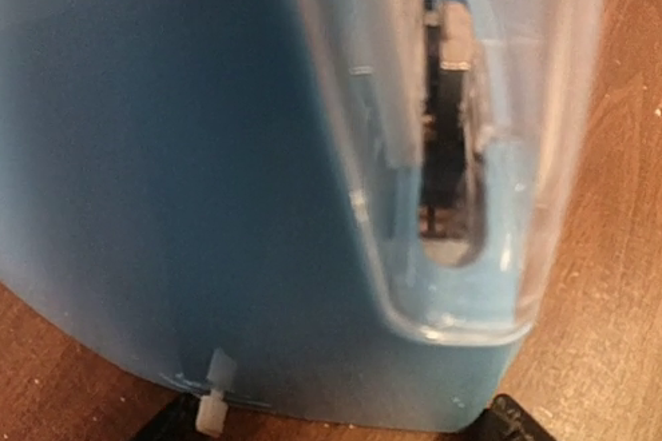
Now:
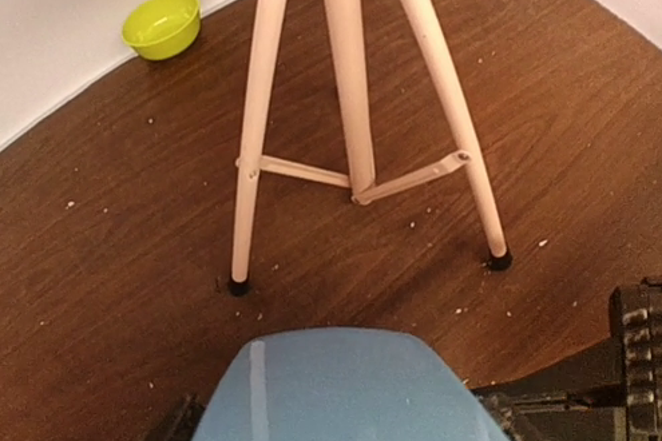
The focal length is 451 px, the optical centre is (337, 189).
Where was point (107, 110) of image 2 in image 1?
out of view
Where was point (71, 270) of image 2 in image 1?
out of view
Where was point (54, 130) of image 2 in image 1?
out of view
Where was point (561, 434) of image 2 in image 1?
moved
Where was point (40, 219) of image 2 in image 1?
out of view
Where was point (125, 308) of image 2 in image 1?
out of view
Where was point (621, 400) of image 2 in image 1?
moved
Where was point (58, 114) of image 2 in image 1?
out of view
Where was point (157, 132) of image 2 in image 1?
out of view
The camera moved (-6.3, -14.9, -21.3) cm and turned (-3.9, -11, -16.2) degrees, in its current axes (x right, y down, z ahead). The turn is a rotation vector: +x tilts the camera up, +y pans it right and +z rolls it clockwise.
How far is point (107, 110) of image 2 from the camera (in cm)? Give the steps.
In image 1: out of view, so can't triangulate
Depth ~ 53.0 cm
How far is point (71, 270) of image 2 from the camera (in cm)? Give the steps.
In image 1: out of view, so can't triangulate
Depth ~ 42.1 cm
